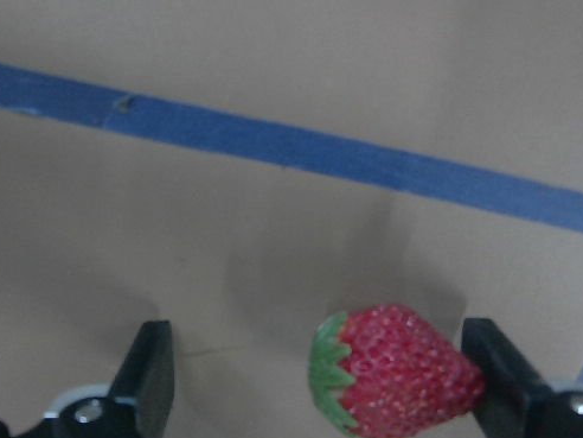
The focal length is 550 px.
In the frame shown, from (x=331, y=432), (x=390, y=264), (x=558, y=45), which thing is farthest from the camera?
(x=331, y=432)

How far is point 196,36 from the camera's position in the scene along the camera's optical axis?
0.118m

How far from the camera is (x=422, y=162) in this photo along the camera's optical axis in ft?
0.431

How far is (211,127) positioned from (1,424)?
73 mm

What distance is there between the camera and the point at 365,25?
118 mm

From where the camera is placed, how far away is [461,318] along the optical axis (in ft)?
0.490

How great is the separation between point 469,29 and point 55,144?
0.096 meters

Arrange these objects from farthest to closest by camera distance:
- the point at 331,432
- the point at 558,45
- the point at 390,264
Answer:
the point at 331,432 > the point at 390,264 > the point at 558,45

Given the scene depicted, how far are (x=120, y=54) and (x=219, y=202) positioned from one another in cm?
4.0

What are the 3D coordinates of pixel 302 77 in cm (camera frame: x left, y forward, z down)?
(-0.2, 12.2, -3.1)

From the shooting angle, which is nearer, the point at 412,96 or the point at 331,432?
the point at 412,96

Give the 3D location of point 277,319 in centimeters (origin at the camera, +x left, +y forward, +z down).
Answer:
(0.4, 14.7, 2.7)

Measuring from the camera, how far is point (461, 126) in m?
0.128

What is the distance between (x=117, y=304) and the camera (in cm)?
14.3

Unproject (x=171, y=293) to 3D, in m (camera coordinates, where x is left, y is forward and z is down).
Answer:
(0.031, 0.143, 0.019)

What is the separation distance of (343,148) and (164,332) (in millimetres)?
64

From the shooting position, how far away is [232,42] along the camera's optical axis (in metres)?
0.119

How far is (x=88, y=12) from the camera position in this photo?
0.115 m

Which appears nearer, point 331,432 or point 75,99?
point 75,99

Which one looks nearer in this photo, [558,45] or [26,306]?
[558,45]

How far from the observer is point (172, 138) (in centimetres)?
12.7

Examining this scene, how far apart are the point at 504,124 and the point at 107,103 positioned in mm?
91
